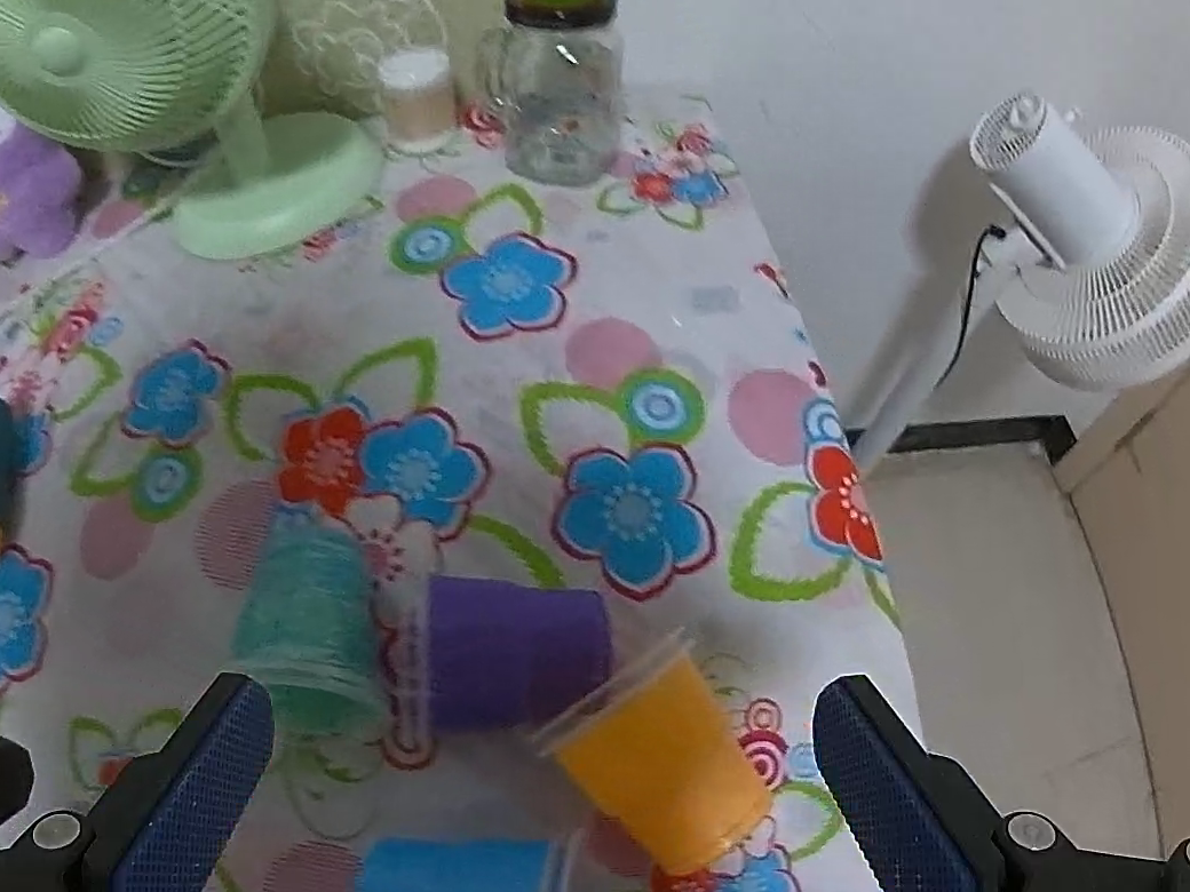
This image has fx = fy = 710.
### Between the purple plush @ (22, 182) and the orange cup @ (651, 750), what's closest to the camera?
the orange cup

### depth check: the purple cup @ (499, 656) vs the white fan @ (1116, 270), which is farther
the white fan

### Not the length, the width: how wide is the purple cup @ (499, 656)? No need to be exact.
around 8 cm

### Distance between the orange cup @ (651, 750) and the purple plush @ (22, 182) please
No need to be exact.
around 61 cm

